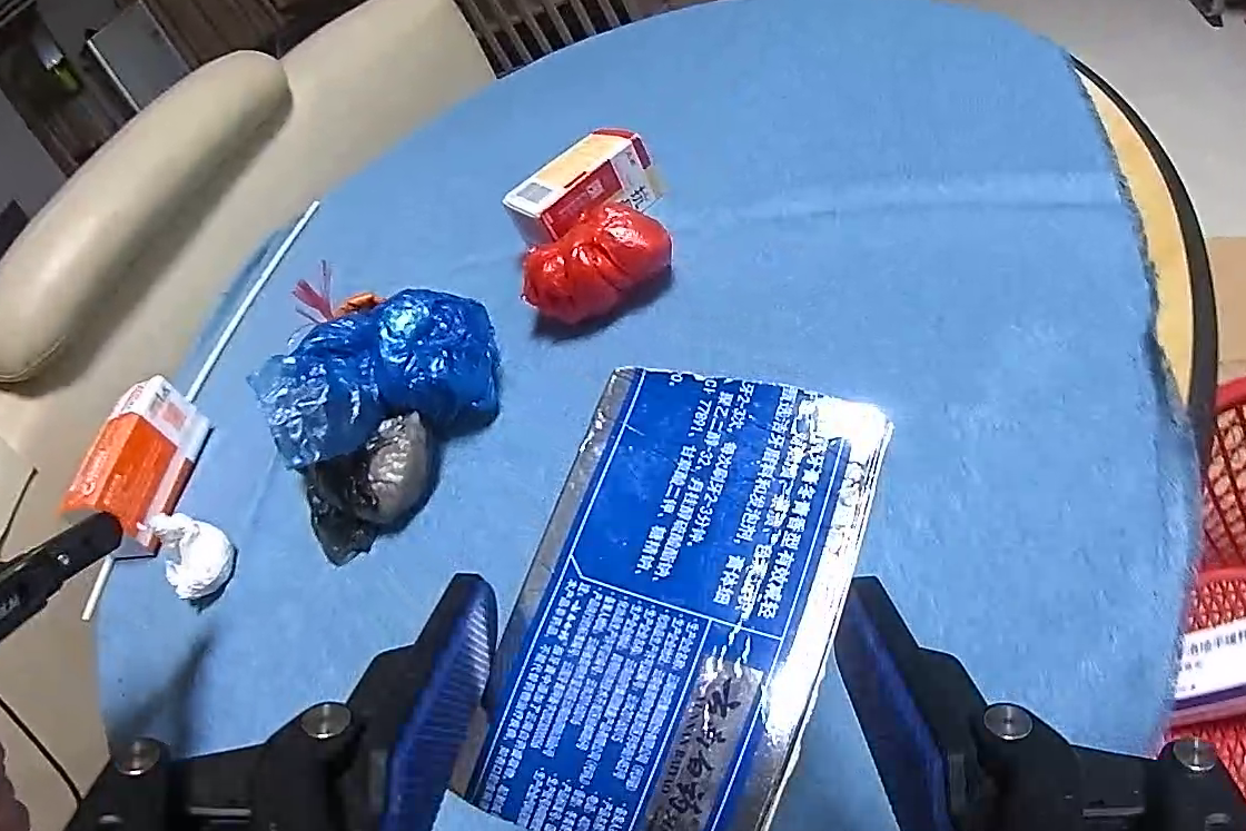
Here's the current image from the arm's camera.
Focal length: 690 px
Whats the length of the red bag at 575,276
3.0 inches
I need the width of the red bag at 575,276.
1.8 inches
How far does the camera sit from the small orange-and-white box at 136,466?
16.2 inches
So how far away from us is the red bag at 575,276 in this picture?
13.0 inches
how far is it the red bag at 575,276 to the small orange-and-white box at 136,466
15.2 inches
